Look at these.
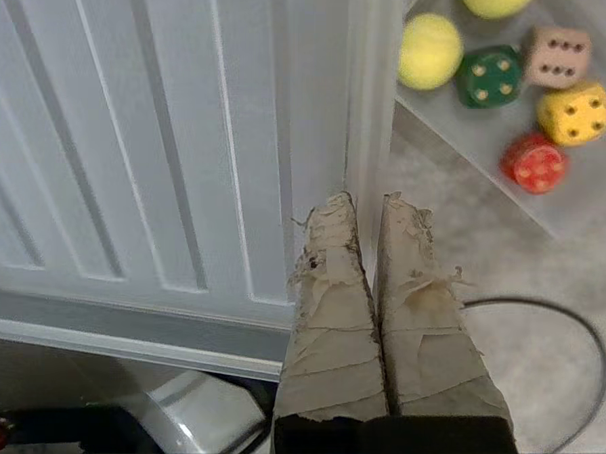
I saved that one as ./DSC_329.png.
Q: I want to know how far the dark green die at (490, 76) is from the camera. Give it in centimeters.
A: around 38.0 cm
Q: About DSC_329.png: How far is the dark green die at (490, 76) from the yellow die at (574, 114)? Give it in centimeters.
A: around 8.8 cm
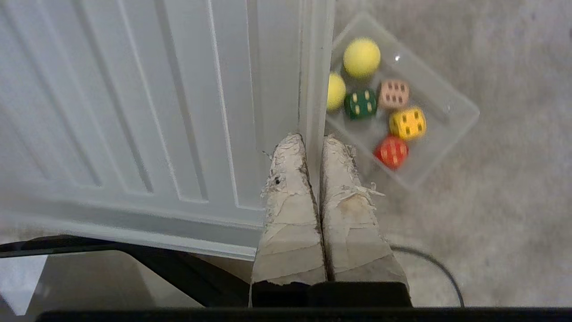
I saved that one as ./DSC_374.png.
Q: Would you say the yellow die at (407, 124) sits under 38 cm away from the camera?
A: no
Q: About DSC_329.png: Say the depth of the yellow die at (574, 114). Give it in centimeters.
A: around 38.5 cm
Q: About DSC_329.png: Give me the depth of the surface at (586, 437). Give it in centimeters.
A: around 59.4 cm
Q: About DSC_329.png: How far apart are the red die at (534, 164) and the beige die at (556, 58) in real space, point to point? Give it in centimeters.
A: around 9.6 cm
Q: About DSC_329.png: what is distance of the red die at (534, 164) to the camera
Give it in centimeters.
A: around 40.9 cm
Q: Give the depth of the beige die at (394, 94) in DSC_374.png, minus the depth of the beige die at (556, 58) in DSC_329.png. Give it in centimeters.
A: 13.2 cm
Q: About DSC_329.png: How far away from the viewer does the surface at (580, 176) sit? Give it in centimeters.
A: around 43.4 cm
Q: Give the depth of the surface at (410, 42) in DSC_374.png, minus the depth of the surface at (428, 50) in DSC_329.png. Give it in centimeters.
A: 17.5 cm
